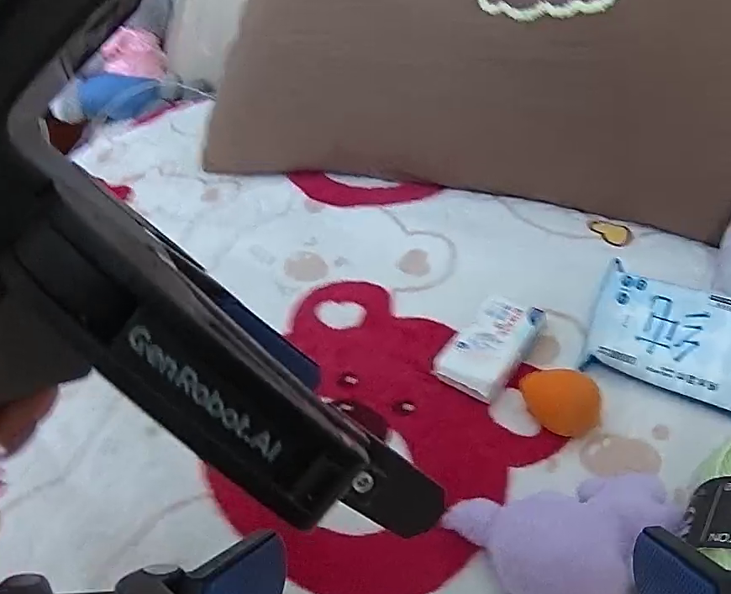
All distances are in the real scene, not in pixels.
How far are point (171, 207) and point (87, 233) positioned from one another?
617mm

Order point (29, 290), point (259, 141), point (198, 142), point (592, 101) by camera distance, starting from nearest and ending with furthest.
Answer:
point (29, 290)
point (592, 101)
point (259, 141)
point (198, 142)

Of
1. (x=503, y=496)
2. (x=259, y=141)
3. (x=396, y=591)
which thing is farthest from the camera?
(x=259, y=141)

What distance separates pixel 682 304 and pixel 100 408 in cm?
42.0

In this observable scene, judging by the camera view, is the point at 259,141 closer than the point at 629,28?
No

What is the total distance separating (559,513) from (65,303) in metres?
0.250

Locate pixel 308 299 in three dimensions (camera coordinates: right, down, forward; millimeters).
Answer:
(-46, 1, 506)

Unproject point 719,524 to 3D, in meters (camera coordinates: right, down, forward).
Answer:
(0.145, 0.091, 0.215)

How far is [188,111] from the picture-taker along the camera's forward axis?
935mm

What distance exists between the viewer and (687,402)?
1.147ft

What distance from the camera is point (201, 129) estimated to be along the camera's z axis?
2.810 feet

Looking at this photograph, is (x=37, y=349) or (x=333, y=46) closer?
(x=37, y=349)

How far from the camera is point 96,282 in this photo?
108 mm

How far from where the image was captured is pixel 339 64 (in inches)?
23.73

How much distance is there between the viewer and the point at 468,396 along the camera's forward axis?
392 millimetres

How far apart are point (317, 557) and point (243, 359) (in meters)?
0.235

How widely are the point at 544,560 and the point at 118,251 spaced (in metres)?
0.235

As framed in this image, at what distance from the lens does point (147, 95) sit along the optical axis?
115.8 cm

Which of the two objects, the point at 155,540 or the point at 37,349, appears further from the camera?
the point at 155,540

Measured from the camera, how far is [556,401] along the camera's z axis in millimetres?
349

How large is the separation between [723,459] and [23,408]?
0.279 meters

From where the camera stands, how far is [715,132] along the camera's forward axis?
0.413 meters

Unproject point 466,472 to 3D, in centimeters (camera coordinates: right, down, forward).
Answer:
(5.7, 10.0, 34.4)
